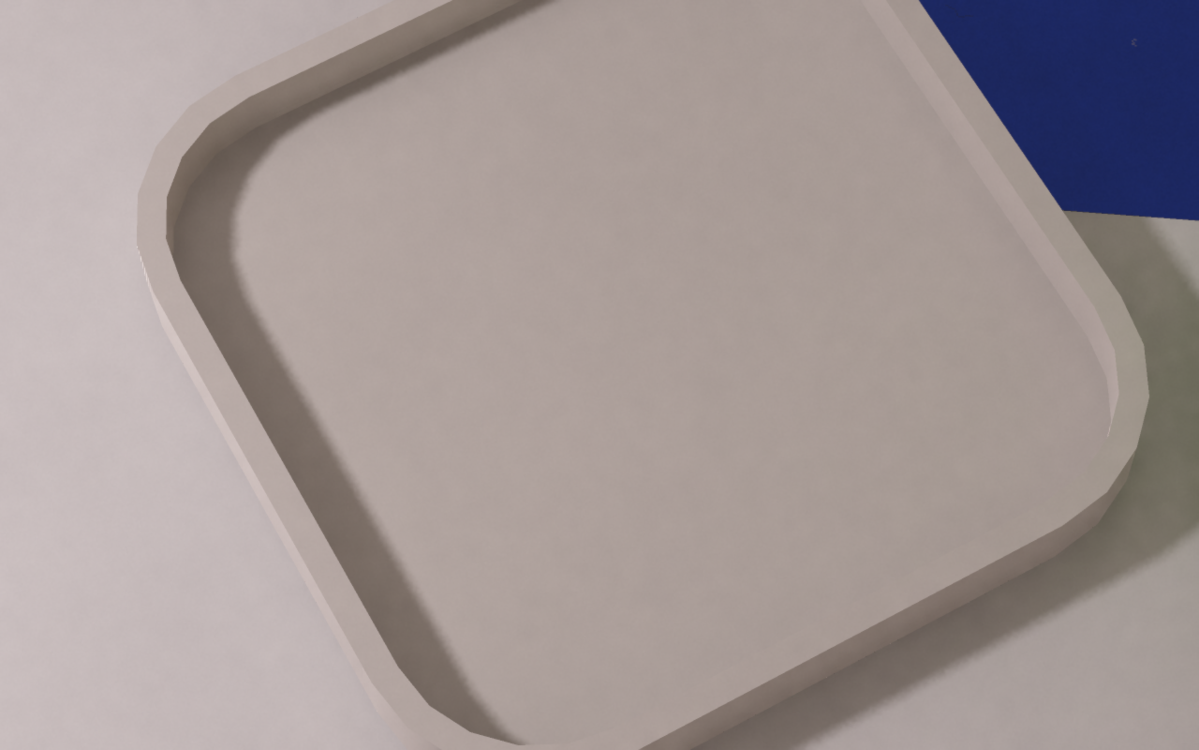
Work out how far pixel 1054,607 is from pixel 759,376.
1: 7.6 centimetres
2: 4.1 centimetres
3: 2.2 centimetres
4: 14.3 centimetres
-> 1
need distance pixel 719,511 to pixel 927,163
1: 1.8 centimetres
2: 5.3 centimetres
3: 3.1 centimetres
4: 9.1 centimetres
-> 4
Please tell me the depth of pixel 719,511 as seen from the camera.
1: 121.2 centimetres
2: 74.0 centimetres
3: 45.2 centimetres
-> 2
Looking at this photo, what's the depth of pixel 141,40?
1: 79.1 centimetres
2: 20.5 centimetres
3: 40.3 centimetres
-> 1
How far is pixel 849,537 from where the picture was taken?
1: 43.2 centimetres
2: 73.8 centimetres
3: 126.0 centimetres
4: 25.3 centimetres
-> 2
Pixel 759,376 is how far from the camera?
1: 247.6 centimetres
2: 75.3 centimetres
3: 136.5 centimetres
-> 2
